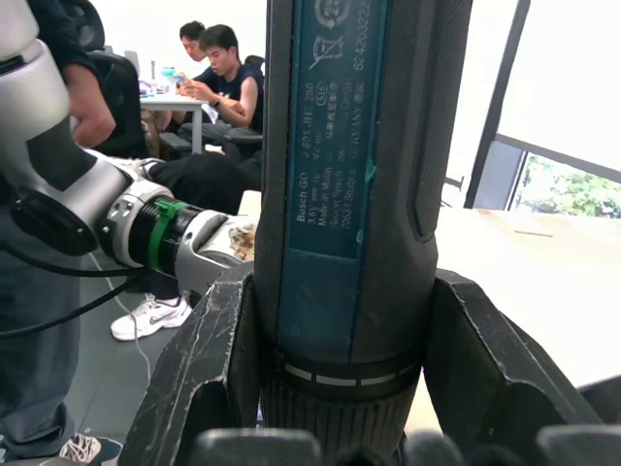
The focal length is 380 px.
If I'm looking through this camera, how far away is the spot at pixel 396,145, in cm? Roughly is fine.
6 cm
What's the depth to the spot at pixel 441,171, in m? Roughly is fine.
0.07 m
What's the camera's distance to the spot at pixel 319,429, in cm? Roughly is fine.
8 cm
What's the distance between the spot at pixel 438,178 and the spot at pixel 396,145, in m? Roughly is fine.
0.01 m
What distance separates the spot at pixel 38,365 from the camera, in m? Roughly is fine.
0.75 m
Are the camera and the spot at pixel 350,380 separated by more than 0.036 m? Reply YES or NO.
YES
